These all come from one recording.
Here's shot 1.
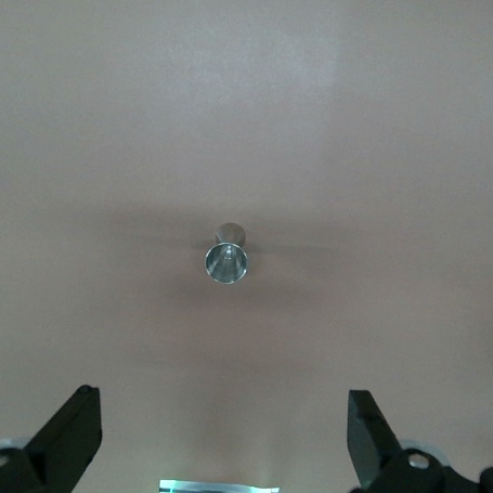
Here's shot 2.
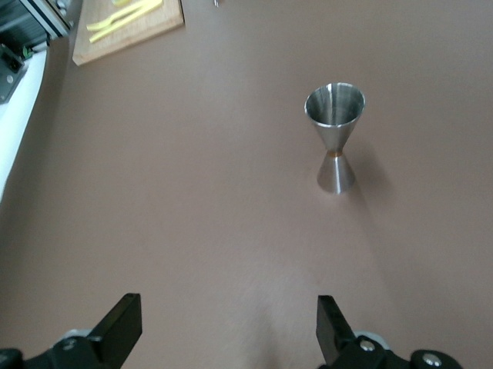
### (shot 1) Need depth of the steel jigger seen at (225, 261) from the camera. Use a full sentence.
The estimated depth of the steel jigger seen at (225, 261) from the camera is 48.3 cm.

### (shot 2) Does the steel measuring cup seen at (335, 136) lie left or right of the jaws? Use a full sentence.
Relative to the gripper, the steel measuring cup seen at (335, 136) is on the right.

